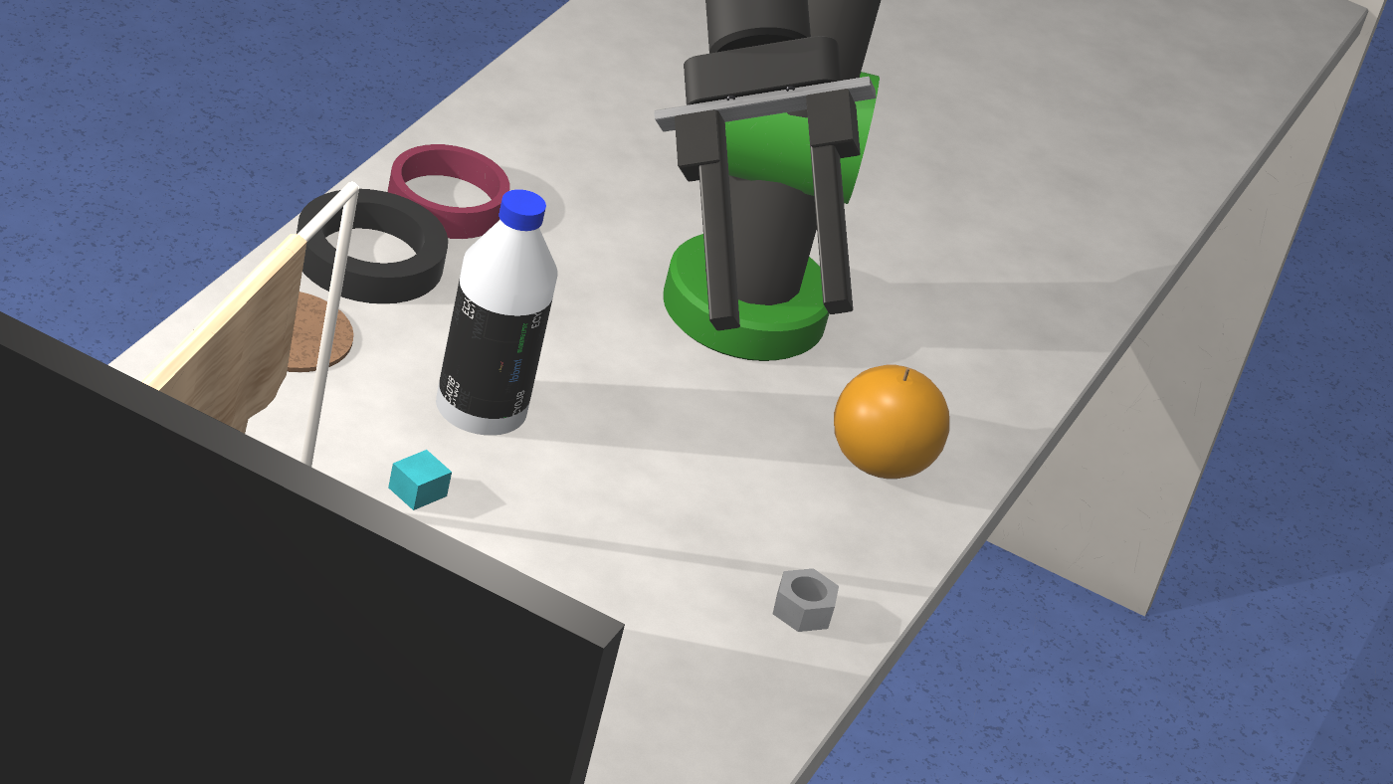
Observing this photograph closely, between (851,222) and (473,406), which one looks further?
(851,222)

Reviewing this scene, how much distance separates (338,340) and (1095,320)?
24.05 inches

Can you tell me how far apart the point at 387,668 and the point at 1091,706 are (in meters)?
1.962

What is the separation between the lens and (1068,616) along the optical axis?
3417 millimetres

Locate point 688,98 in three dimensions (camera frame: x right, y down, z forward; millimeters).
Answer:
(-5, -165, 1773)

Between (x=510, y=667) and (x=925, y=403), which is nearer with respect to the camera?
(x=510, y=667)

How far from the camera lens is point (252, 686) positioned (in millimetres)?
1482

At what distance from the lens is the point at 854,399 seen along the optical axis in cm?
222.4

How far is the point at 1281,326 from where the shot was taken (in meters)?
3.956

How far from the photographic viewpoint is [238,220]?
3679 millimetres

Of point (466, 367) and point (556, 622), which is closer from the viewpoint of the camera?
point (556, 622)

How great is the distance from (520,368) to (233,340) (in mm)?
372

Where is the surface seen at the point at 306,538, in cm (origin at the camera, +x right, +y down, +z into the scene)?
(-17.5, 6.6, 141.9)

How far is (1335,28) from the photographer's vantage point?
294.4 centimetres

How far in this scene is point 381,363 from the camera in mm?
2244

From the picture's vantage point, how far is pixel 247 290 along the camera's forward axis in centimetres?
184.1

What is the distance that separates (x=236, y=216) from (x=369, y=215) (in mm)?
1355
